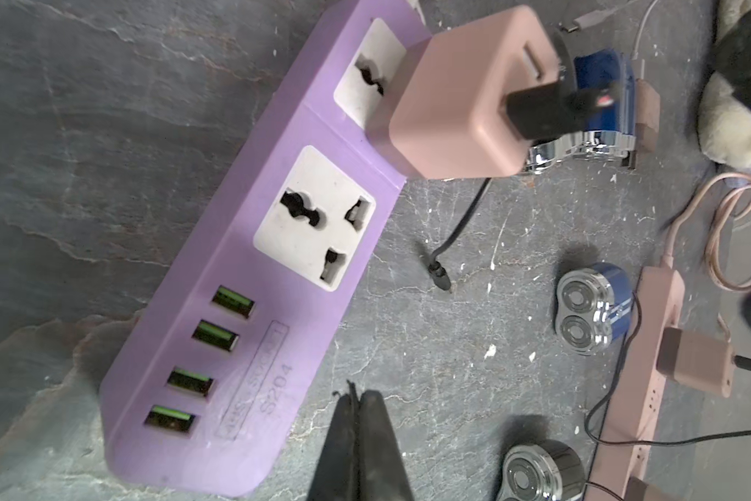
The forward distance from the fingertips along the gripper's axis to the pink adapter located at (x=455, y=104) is 3 cm.
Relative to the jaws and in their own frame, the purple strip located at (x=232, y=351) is 4 cm left, 1 cm up and 1 cm forward.
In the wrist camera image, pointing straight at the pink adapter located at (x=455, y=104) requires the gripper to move up.
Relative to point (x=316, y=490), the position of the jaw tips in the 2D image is higher.
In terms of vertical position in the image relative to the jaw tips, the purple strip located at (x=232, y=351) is further up.
